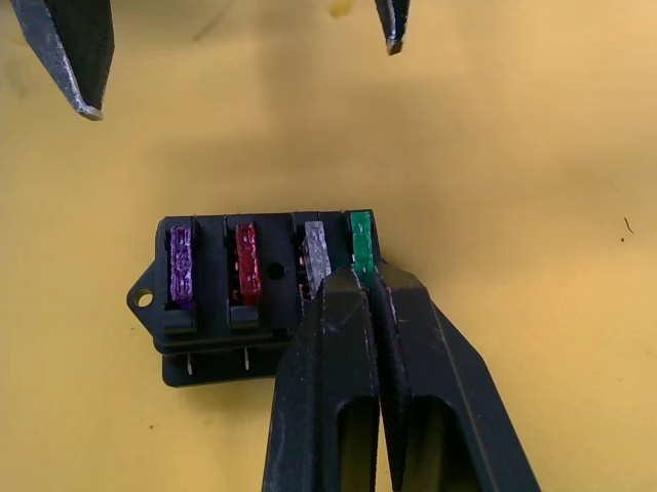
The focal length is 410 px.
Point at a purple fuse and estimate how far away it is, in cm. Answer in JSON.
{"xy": [181, 235], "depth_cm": 11.2}
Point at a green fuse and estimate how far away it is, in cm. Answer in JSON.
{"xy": [361, 219], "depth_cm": 10.4}
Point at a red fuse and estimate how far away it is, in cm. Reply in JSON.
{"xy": [244, 231], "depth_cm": 11.6}
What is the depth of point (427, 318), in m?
0.070
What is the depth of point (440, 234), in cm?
13.9
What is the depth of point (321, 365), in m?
0.061
